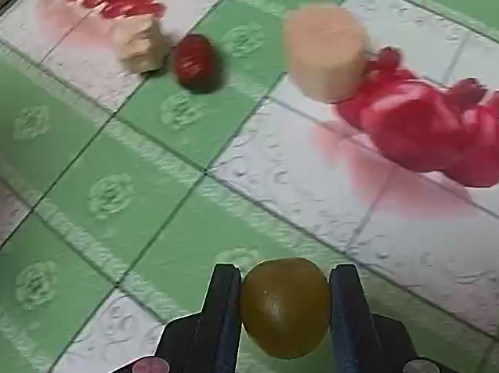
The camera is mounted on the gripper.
Trimming the image from the bottom edge upward, which of the olive-green round fruit at (284,297) or the pale cylindrical chunk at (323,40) stays visible longer?
[1] the olive-green round fruit [2] the pale cylindrical chunk
Answer:
2
If the screen darkens row by row starting at the bottom, which of the olive-green round fruit at (284,297) or the pale cylindrical chunk goes dark first?
[1] the pale cylindrical chunk [2] the olive-green round fruit
Answer:
2
If the pale cylindrical chunk were picked up and set down right beside the olive-green round fruit at (284,297), would it have moved mostly away from the camera or toward the camera?
[1] away from the camera [2] toward the camera
Answer:
2
